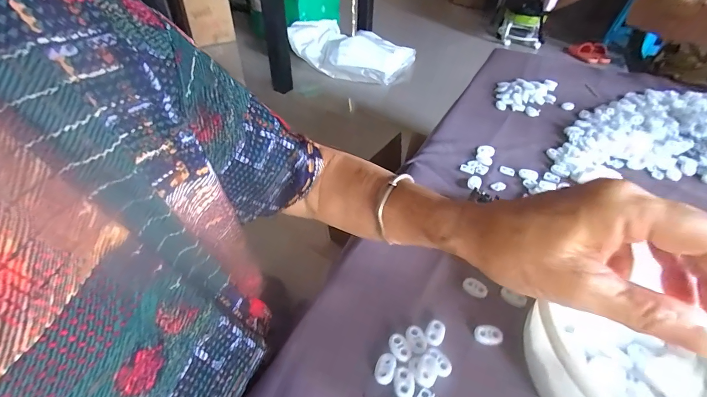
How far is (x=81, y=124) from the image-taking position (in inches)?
6.20

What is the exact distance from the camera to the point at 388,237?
0.865 ft

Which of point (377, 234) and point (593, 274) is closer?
point (593, 274)

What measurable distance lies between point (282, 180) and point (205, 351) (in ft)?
0.447

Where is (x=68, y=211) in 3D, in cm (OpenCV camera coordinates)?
(-13.0, 0.6, 15.2)

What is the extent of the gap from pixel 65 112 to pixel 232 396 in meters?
0.207

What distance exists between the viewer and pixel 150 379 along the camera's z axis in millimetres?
182

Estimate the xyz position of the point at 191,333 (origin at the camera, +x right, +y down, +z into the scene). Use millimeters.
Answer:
(-102, 85, 210)

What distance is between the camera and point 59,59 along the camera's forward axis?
0.147 metres

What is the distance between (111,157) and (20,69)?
0.047m

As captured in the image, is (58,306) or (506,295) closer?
(58,306)

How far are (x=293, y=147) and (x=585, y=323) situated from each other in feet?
0.831

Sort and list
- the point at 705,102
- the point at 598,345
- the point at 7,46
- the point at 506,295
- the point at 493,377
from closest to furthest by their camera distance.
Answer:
1. the point at 7,46
2. the point at 598,345
3. the point at 493,377
4. the point at 506,295
5. the point at 705,102

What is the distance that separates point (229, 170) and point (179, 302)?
3.67 inches

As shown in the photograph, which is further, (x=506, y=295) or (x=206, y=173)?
(x=506, y=295)

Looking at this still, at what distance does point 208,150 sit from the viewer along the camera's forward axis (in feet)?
0.726

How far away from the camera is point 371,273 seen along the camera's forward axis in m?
0.323

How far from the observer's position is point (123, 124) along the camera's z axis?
177 millimetres

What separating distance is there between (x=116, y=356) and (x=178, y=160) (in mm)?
110

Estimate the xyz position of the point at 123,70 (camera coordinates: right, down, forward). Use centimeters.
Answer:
(-11.5, -6.4, 16.7)

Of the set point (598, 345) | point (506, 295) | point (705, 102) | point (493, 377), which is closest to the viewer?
point (598, 345)

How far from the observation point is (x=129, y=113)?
17.6 centimetres

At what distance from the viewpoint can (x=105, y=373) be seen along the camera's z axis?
0.161 metres
